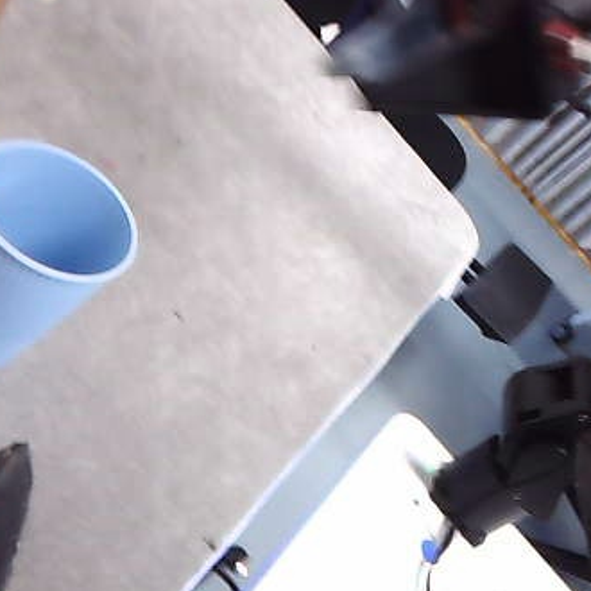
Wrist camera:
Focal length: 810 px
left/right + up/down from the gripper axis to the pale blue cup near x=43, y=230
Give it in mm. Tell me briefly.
Go 134 millimeters left and 40 millimeters down.

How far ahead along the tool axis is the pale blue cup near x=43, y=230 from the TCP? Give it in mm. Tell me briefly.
289 millimeters forward.

